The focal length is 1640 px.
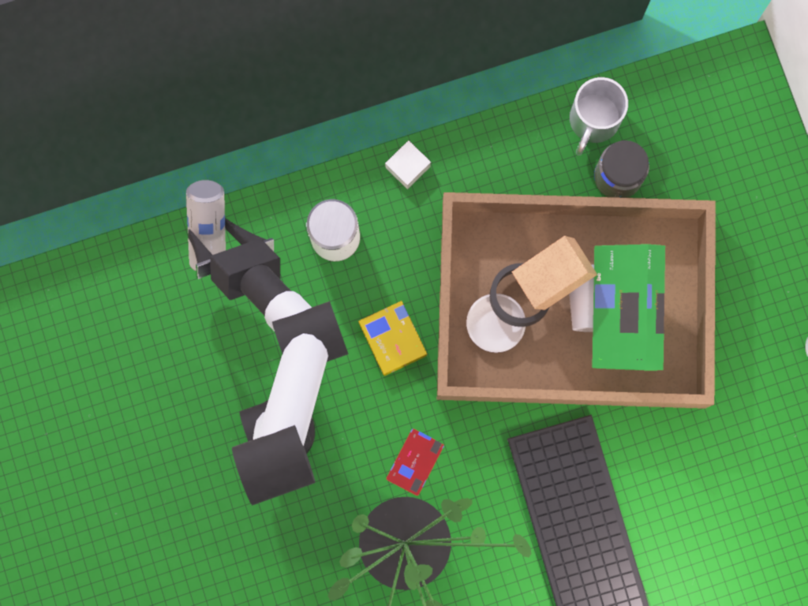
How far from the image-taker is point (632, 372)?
2.443 meters

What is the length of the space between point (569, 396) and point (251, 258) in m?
0.503

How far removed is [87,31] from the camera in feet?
7.877

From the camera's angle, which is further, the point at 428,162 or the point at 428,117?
the point at 428,117

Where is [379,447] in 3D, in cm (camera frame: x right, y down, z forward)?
(-3.6, 21.4, 243.2)

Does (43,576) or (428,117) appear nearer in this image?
(43,576)

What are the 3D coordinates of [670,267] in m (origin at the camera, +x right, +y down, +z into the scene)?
(0.401, -0.054, 2.465)

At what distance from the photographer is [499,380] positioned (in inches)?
96.14

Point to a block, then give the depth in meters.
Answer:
(408,165), 2.461 meters

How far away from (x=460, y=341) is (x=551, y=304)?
0.498 feet

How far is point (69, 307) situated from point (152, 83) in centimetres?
46.6

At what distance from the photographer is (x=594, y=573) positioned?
7.834ft

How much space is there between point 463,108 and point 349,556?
4.695 ft

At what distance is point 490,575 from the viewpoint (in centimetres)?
240.4

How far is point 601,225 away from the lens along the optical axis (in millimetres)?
2475

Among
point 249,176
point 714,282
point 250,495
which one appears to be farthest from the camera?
point 249,176

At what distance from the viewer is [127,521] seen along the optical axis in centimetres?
241.8

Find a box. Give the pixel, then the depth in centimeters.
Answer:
(629, 307), 233.4 centimeters

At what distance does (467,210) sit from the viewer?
2468 millimetres
